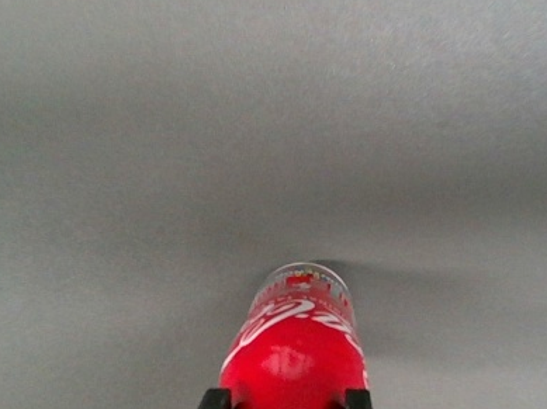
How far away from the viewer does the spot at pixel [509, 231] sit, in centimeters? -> 28.5 centimeters.
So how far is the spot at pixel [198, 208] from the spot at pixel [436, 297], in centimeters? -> 13.9 centimeters.
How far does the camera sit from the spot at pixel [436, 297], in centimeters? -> 29.1 centimeters.
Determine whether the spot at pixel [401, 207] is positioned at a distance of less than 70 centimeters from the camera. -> Yes.
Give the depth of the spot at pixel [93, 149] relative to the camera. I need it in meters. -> 0.298 meters.
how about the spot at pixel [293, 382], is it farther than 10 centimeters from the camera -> Yes.
